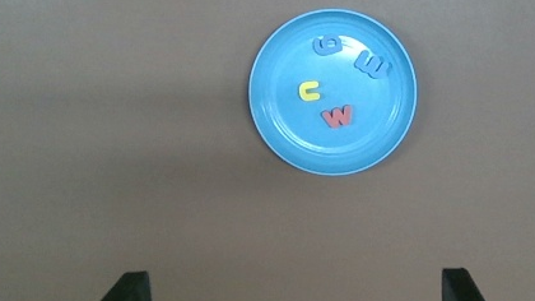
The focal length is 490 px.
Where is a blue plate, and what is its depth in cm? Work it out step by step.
Pixel: (331, 87)
Edges: (274, 32), (392, 150)
Size in pixels = sqrt((392 - 274)^2 + (150 - 32)^2) = 167 px
Actual size ≈ 19.7 cm
Distance from the camera = focal length * actual size / size in pixels = 490 * 19.7 / 167 = 57.8 cm
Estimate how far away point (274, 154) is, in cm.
61.2
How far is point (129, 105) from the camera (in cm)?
60.5
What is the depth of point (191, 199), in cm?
61.9
